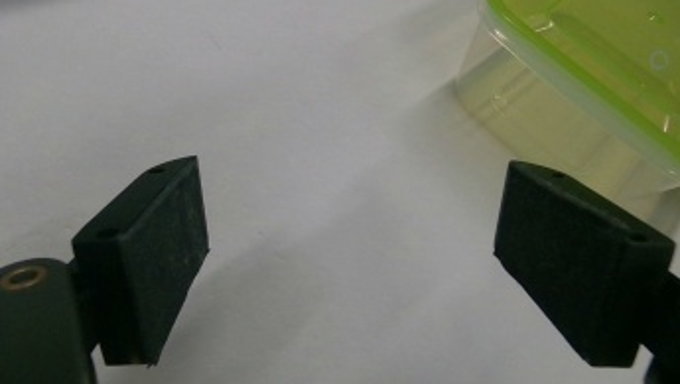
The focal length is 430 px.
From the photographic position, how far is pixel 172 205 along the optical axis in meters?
0.085

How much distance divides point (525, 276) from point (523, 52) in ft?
0.280

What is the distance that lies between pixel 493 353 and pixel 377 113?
0.329ft

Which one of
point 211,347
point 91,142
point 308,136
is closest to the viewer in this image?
point 211,347

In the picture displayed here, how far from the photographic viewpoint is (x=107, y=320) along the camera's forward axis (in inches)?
2.78

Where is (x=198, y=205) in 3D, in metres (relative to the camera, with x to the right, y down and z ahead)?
(-0.033, 0.003, 0.098)

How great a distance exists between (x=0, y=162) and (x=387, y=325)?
129mm

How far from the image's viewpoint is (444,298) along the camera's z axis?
0.144 metres

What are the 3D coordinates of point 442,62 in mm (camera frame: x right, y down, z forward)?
(49, -63, 209)

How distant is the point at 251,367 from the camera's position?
0.116 metres

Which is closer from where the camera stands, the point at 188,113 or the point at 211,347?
the point at 211,347

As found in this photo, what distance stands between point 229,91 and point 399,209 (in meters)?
0.079

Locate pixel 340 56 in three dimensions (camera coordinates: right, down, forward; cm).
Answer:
(0.0, -6.1, 19.1)

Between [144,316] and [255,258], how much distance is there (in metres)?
0.061

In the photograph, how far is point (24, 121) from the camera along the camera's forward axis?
0.135m

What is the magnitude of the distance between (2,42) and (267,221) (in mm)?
115

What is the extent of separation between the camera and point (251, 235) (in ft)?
0.447

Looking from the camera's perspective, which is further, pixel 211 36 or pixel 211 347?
pixel 211 36

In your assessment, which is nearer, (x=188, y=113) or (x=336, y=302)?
(x=336, y=302)

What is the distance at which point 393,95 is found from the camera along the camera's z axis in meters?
0.187

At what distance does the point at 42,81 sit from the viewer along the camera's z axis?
14.4cm

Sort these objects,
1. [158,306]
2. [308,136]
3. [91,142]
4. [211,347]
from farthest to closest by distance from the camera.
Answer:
[308,136], [91,142], [211,347], [158,306]

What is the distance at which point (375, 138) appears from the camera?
0.172 meters
